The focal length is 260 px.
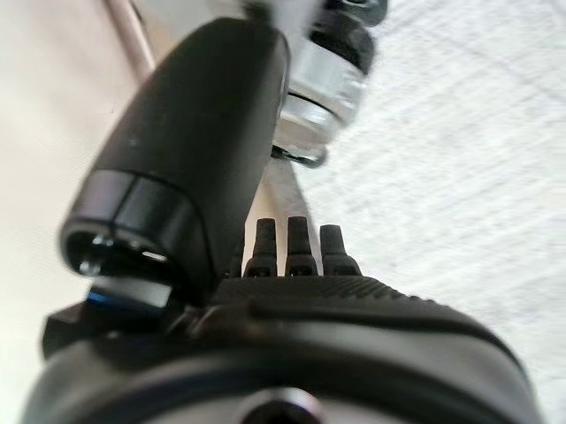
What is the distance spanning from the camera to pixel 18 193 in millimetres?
207

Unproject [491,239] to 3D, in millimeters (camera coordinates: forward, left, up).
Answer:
(505, -431, -56)

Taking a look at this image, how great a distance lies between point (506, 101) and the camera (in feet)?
1.50

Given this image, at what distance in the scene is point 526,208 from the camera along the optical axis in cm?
47.9

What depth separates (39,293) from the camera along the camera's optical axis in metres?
0.20

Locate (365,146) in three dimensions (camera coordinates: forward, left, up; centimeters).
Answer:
(52.5, -20.3, 12.5)

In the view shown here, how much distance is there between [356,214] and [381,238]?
70mm

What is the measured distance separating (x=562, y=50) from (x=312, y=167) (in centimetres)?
44.8

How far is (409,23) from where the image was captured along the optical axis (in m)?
0.47

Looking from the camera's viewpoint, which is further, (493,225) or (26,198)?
(493,225)

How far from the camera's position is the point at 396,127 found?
0.51m

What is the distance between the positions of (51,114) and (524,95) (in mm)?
671

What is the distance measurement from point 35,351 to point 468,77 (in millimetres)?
679

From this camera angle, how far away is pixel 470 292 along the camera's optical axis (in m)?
0.54

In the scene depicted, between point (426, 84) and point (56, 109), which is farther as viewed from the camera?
point (426, 84)

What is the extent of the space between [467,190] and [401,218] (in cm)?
12.0

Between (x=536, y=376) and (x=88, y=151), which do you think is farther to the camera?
(x=536, y=376)

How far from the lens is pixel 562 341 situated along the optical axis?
517mm

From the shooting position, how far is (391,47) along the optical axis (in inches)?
19.08

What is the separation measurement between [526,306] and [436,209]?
0.26 meters

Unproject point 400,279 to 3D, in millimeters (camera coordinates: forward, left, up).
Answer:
(568, -292, -147)
